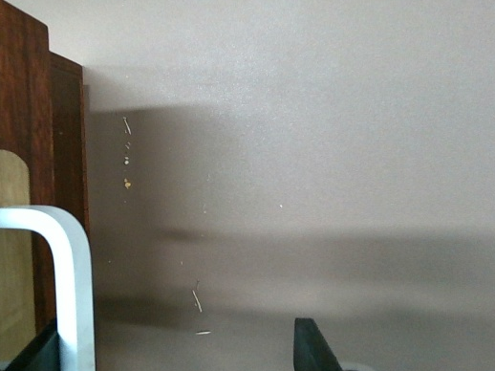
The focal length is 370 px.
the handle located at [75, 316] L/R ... left
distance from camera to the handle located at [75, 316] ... 0.13 meters
